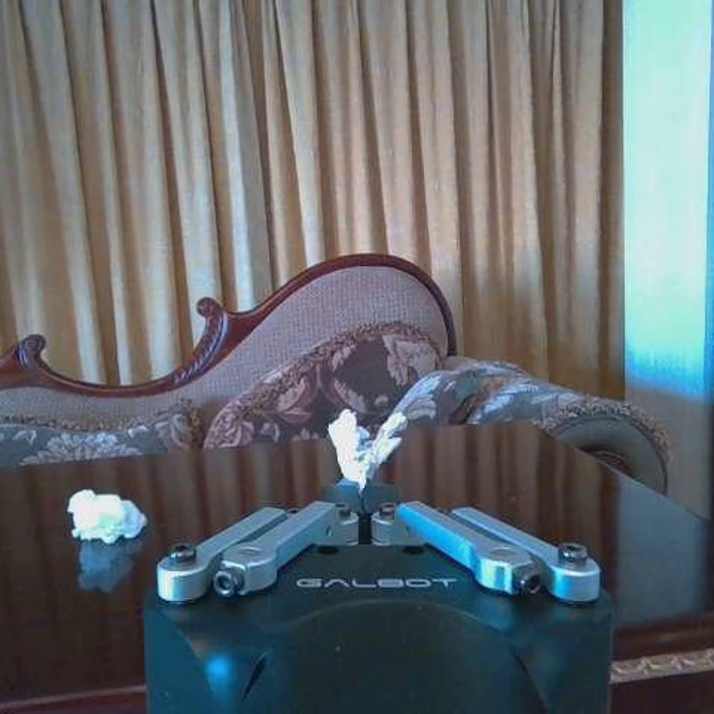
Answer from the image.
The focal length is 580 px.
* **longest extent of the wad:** 2.5 inches
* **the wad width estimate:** 1.5 inches
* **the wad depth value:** 19.2 inches
